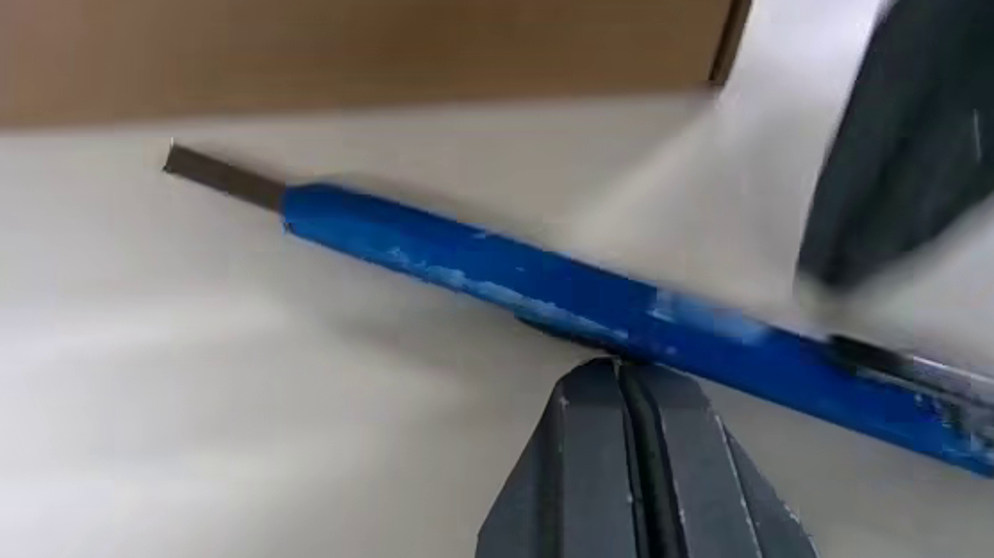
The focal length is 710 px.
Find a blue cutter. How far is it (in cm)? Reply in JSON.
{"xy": [969, 421], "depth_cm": 9.3}
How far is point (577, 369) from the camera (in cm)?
9.2
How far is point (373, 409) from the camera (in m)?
0.10
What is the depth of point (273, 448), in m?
0.10
